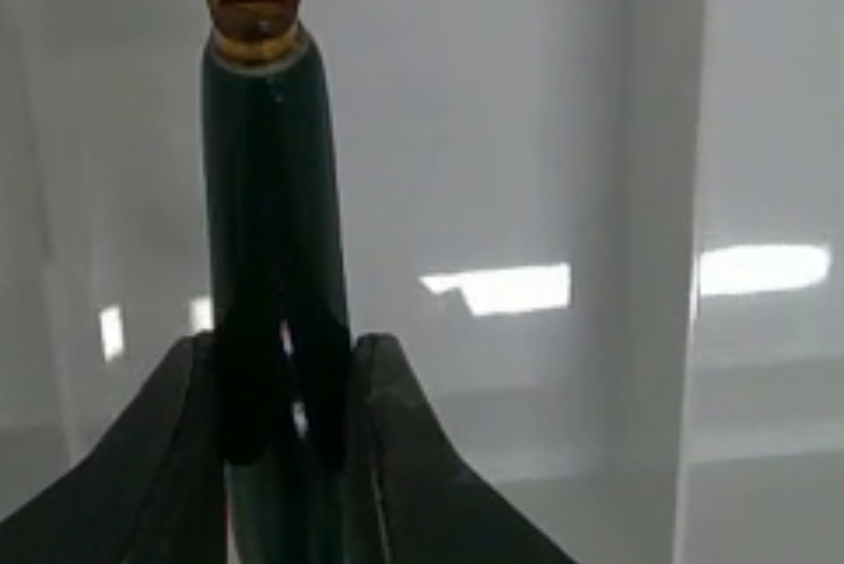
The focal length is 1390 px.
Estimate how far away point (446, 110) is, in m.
0.19
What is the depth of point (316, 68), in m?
0.13
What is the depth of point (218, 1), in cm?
12.4
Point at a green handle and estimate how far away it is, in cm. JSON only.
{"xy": [271, 152], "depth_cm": 12.8}
